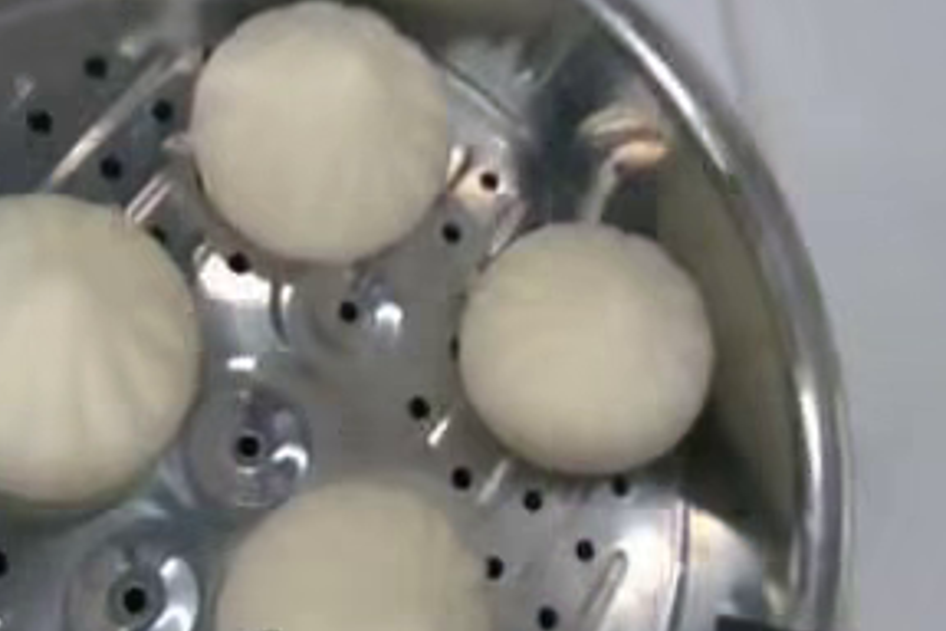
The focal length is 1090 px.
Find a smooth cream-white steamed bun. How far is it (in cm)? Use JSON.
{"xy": [47, 320], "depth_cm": 24.3}
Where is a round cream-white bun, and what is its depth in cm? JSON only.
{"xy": [589, 353], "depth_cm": 30.8}
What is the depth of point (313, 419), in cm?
31.2
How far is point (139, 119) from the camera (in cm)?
31.7
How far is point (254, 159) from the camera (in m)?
0.293
